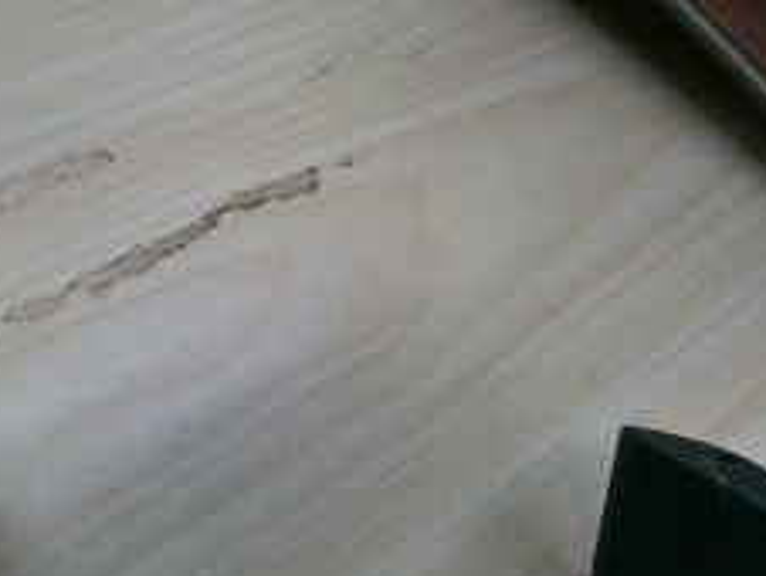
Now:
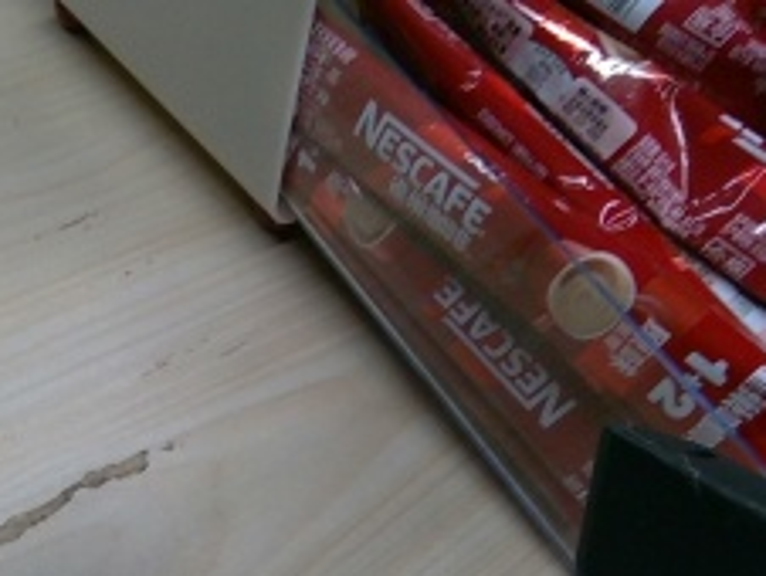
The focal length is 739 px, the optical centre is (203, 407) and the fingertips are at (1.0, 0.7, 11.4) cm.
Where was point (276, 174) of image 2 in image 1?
out of view
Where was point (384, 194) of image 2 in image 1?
out of view
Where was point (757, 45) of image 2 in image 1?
out of view
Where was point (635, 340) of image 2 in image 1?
out of view
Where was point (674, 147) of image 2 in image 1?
out of view
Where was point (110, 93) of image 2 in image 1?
out of view
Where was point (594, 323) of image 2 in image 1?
out of view
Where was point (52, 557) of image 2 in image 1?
[197, 293]
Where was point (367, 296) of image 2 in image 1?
out of view
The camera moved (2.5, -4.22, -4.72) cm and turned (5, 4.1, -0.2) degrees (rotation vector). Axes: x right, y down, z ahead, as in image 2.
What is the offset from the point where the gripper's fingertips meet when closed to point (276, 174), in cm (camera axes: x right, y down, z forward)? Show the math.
Same point in image 1: out of view, so can't triangulate
Estimated depth: about 19.1 cm
Right of the camera = (x - centre x) * depth / focal length = (276 - 203) * 19.1 / 739 = 1.9 cm
Down from the camera = (y - centre y) * depth / focal length = (174 - 407) * 19.1 / 739 = -6.0 cm
Offset = (right, down, depth) - fingertips = (1.9, -6.0, 19.1) - (1.0, 0.7, 11.4) = (0.9, -6.7, 7.7) cm
Would closing now pinch that exact spot? no
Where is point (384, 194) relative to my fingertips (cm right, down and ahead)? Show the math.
Same point in image 1: out of view, so can't triangulate
Estimated depth: about 16.6 cm
Right of the camera = (x - centre x) * depth / focal length = (384 - 203) * 16.6 / 739 = 4.1 cm
Down from the camera = (y - centre y) * depth / focal length = (194 - 407) * 16.6 / 739 = -4.8 cm
Offset = (right, down, depth) - fingertips = (4.1, -4.8, 16.6) - (1.0, 0.7, 11.4) = (3.1, -5.5, 5.2) cm
Would closing now pinch that exact spot? no
